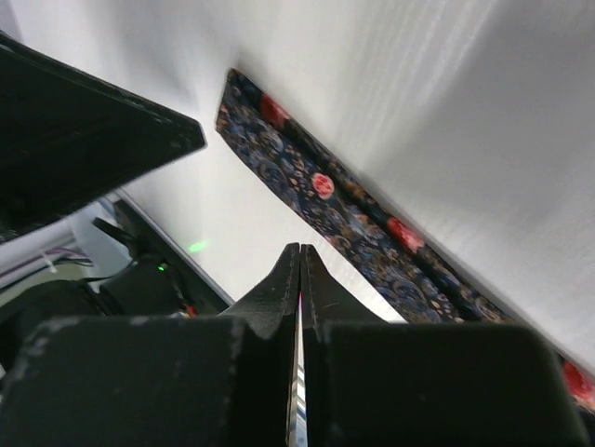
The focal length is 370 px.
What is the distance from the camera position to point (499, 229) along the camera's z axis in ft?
0.49

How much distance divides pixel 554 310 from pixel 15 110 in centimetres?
22.4

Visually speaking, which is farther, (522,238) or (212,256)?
(212,256)

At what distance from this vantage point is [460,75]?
13.4cm

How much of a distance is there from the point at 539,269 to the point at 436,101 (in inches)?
3.17

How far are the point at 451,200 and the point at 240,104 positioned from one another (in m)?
0.12

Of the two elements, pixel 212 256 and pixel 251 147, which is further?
pixel 212 256

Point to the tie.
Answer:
(321, 191)

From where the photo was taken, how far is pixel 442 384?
0.110ft

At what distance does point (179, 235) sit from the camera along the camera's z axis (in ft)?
1.15

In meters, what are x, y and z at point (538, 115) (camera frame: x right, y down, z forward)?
(0.084, -0.041, 0.123)

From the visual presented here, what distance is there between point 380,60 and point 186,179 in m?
0.20

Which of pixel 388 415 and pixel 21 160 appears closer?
pixel 388 415

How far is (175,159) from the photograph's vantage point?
0.568 ft

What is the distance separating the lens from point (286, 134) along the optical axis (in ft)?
0.63

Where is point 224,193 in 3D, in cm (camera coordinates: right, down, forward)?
(-5.6, -2.8, 26.7)

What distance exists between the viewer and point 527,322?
0.518 ft

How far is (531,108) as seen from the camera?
0.12 m
